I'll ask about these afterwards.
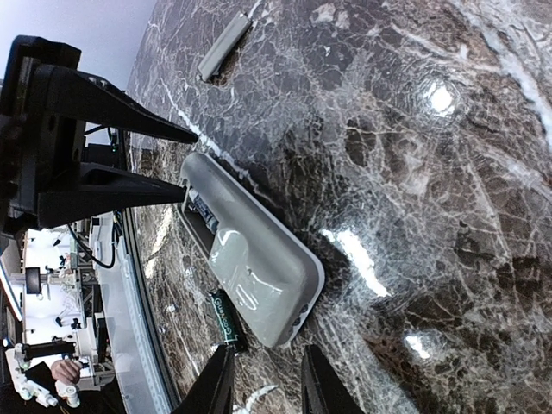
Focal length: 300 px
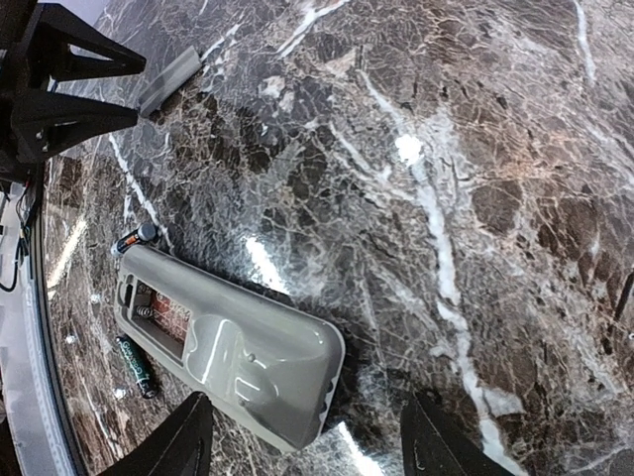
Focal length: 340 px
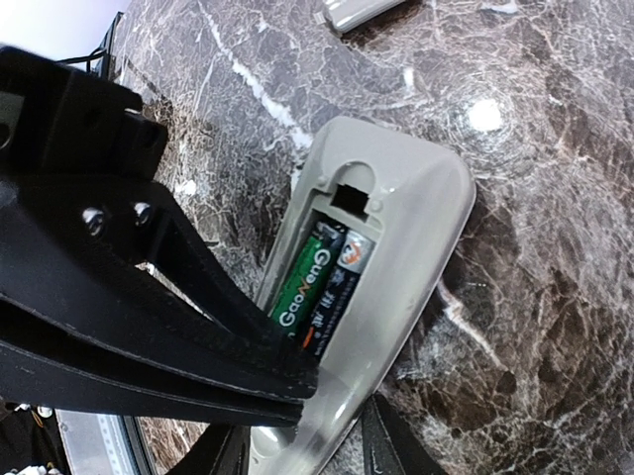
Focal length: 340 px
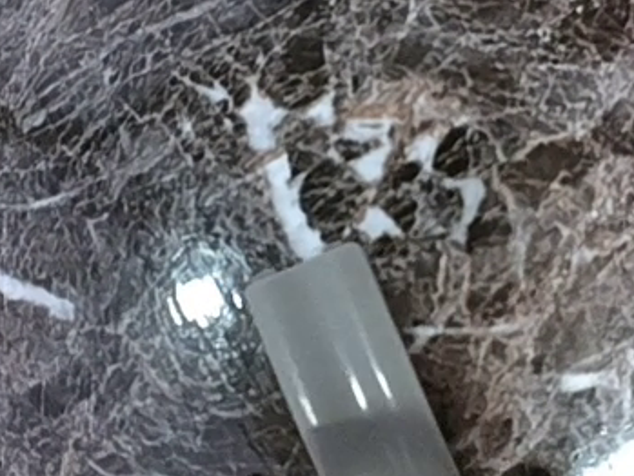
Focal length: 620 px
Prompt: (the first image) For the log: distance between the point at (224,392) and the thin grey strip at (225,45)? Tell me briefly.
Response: Close to 20.0 centimeters.

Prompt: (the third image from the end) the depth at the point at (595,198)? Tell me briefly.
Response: It's about 7.5 centimeters away.

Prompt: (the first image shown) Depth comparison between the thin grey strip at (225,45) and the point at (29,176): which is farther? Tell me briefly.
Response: The thin grey strip at (225,45) is further.

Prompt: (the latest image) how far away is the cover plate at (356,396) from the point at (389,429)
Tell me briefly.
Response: The distance is about 0.8 centimeters.

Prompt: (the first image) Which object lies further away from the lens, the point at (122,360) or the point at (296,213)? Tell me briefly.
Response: The point at (122,360), it's more distant.

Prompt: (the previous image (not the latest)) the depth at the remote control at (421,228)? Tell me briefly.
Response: 7.4 centimeters.

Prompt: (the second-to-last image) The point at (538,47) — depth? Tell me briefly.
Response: About 7.0 centimeters from the camera.

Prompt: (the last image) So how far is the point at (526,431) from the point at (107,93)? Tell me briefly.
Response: My estimate is 10.7 centimeters.

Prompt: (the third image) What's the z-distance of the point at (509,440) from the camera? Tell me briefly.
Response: It's roughly 6.9 centimeters from the lens.

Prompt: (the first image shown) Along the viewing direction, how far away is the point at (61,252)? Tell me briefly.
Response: 301.0 centimeters, roughly.

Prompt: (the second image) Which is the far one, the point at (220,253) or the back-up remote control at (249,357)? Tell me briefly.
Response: The point at (220,253).

